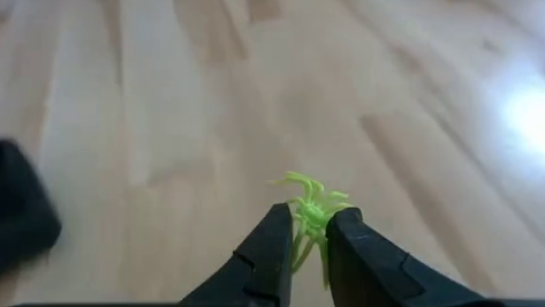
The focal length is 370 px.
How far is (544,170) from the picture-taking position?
0.189 metres

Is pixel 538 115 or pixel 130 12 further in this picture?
pixel 130 12

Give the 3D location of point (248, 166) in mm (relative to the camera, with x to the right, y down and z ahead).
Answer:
(-12, 7, 195)

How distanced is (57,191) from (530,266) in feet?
0.722

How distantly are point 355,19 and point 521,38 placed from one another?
126mm

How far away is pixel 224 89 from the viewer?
24.2cm

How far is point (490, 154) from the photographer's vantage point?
0.650ft

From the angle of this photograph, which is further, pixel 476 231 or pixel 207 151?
pixel 207 151

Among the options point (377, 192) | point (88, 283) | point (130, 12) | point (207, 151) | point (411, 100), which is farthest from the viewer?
point (130, 12)

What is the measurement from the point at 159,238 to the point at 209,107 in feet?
0.298

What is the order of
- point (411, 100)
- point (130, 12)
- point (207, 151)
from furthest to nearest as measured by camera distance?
point (130, 12), point (411, 100), point (207, 151)

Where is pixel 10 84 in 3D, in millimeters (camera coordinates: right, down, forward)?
(-172, -45, 250)

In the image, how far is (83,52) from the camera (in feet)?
0.907

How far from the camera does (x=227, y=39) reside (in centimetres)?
28.5

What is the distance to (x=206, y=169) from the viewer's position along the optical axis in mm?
195

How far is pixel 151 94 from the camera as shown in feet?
0.789

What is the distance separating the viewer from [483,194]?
0.180m

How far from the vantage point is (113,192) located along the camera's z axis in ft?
0.608

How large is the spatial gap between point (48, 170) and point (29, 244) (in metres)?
0.057

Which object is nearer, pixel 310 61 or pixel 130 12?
pixel 310 61

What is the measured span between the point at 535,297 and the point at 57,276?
0.638 feet

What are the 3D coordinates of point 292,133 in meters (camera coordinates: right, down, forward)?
(0.011, -0.011, 0.212)

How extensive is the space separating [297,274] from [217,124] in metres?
0.103
